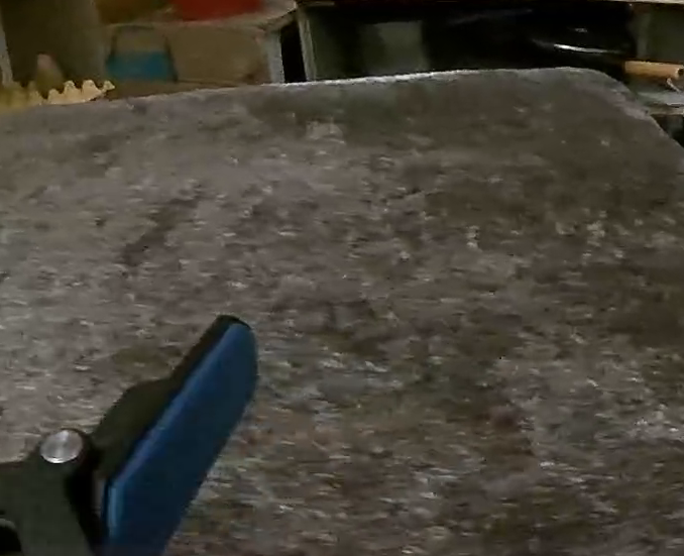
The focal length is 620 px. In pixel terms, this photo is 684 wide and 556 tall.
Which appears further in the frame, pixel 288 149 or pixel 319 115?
pixel 319 115

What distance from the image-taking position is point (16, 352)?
0.339 meters

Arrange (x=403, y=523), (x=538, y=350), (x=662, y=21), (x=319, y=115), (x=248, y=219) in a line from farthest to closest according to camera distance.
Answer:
(x=662, y=21)
(x=319, y=115)
(x=248, y=219)
(x=538, y=350)
(x=403, y=523)

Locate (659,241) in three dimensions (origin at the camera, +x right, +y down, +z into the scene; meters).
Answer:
(0.186, -0.017, 0.334)

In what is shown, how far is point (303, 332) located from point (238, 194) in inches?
7.05

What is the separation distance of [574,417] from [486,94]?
16.09 inches

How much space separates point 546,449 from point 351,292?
5.83 inches

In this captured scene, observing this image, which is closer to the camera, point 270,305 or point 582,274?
point 582,274

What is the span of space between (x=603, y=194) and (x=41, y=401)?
372 mm

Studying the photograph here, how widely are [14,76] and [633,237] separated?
1185 millimetres

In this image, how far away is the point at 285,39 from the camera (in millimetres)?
987

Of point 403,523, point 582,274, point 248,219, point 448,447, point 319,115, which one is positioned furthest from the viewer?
point 319,115

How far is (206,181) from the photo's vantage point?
19.54 inches

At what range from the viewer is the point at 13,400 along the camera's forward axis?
0.306 m

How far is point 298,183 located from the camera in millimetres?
473

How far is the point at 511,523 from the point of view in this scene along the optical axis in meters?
0.212

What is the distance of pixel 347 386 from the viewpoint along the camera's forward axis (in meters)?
0.289

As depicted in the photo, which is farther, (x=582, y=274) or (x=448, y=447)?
(x=582, y=274)

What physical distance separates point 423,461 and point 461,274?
0.132 metres

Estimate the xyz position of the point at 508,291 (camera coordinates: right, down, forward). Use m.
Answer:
(0.089, 0.008, 0.327)

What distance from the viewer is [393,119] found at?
554 mm

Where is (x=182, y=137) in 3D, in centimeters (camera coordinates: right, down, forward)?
(-15.7, -12.6, 57.7)

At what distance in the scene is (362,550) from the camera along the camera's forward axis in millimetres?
215
